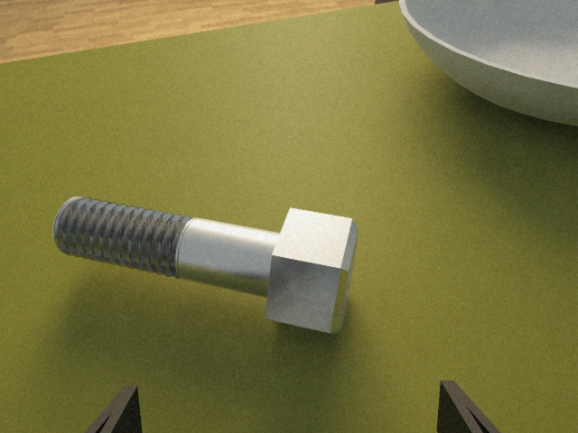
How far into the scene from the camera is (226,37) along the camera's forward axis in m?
0.290

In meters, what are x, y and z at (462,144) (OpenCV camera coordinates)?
(0.079, -0.033, 0.195)

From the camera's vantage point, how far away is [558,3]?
27.1 centimetres

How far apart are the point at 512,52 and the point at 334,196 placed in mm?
168

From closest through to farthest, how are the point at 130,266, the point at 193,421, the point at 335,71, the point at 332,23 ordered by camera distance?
the point at 193,421 → the point at 130,266 → the point at 335,71 → the point at 332,23

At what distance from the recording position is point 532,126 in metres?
0.205

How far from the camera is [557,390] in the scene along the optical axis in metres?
0.114

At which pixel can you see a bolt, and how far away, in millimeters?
(224, 254), 119 millimeters

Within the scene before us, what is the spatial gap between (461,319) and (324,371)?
0.148 ft

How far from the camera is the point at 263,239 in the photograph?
0.396 ft

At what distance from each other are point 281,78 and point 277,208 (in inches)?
4.28

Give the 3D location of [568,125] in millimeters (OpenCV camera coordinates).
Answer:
(134, -43, 205)

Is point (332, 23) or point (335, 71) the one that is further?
point (332, 23)

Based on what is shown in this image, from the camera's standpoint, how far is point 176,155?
193 mm

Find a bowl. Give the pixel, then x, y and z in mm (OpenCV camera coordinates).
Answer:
[506, 42], at (134, -107, 265)

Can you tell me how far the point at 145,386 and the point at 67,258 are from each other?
0.060m

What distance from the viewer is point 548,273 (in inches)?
5.58

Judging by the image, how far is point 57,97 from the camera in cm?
23.4

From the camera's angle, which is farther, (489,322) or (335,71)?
(335,71)
